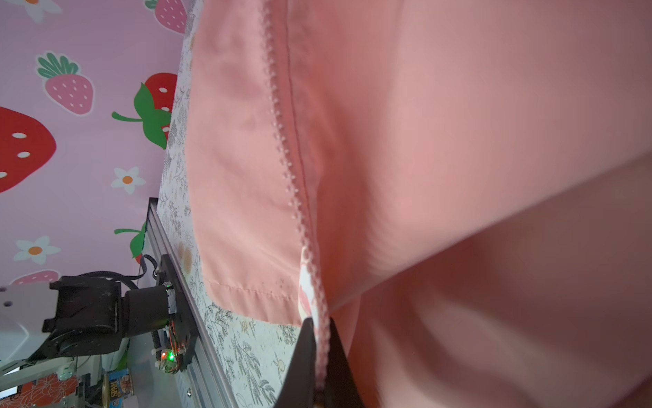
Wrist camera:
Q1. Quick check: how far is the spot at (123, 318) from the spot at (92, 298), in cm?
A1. 5 cm.

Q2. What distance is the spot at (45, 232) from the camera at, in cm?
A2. 48 cm.

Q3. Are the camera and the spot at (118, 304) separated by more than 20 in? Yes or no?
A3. No.

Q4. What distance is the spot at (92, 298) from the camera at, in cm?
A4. 30 cm.

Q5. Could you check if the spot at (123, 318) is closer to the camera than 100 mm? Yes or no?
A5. No.

